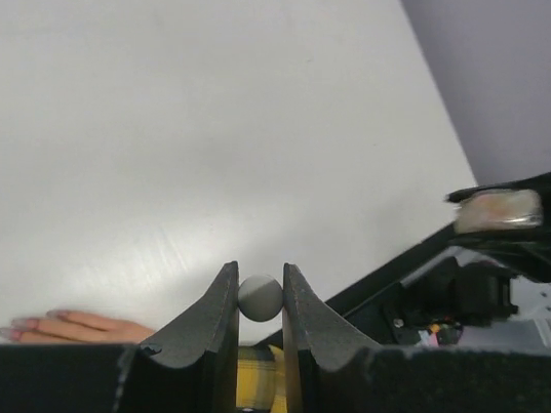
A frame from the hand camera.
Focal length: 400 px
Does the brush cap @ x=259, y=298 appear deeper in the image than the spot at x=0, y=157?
No.
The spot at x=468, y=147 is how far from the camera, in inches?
33.5 inches.
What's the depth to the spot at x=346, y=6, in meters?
0.718 meters.
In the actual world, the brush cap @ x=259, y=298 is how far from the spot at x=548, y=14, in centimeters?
79.1 centimeters.
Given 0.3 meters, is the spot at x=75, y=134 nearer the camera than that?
No.
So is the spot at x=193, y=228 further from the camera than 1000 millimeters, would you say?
No.
